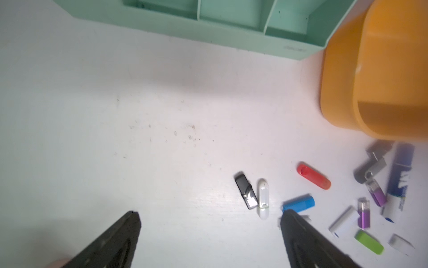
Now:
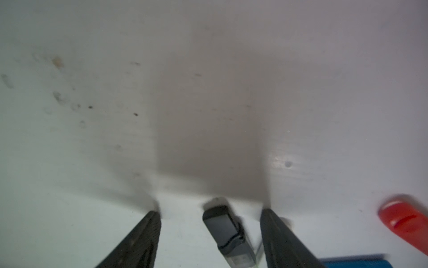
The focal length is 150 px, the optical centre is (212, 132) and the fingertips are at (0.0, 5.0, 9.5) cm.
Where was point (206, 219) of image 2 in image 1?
[236, 179]
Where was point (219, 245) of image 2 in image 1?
[242, 193]
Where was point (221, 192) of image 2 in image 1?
[241, 169]
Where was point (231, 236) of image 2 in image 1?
[246, 188]
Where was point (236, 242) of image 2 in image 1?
[249, 191]
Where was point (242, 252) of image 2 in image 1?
[251, 196]
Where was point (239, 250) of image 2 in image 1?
[251, 196]
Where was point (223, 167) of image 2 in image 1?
[241, 157]
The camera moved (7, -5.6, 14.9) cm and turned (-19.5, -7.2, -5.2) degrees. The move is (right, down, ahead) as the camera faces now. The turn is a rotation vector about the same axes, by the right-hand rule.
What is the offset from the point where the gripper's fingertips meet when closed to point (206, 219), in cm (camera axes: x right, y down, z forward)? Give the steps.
Match in image 1: (236, 179)
Lens distortion: small
With the camera's turn undone = (236, 179) rotated by (19.5, 7.2, 5.2) degrees = (252, 130)
Parallax in y = 130 - 219 = -89 px
Pixels from centre = 130 - 132 = -2 px
Depth = (focal length × move down - pixels from centre × move ahead) / parallax = (150 × (-5.6) - (-2) × 14.9) / (-89) = (-840 - (-29.8)) / (-89) = -810.2 / (-89) = 9.1 cm
Right of the camera ≈ -0.4 cm
Down from the camera ≈ 4.9 cm
From the fingertips = (right, down, depth) - fingertips = (-0.4, 4.9, 9.1) - (0.0, 5.0, 9.5) = (-0.4, -0.1, -0.4) cm
Between the fingers? yes
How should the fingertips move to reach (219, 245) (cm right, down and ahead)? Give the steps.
Match in image 1: (242, 193)
Lens distortion: small
With the camera's turn undone = (242, 193) rotated by (19.5, 7.2, 5.2) degrees = (256, 143)
Parallax in y = 143 - 245 = -102 px
Pixels from centre = 143 - 132 = 11 px
Depth = (focal length × move down - pixels from centre × move ahead) / parallax = (150 × (-5.6) - 11 × 14.9) / (-102) = (-840 - 163.9) / (-102) = -1003.9 / (-102) = 9.8 cm
Right of the camera ≈ 0.5 cm
Down from the camera ≈ 6.9 cm
From the fingertips = (right, down, depth) - fingertips = (0.5, 6.9, 9.8) - (0.0, 5.0, 9.5) = (0.5, 1.9, 0.3) cm
Between the fingers? no
